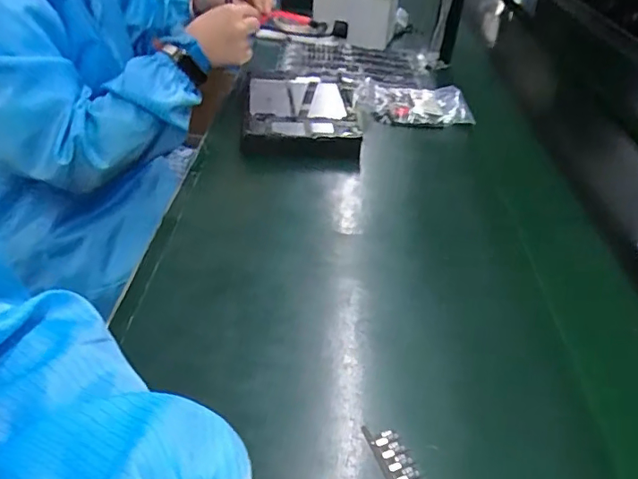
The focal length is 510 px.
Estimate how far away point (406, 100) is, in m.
0.87
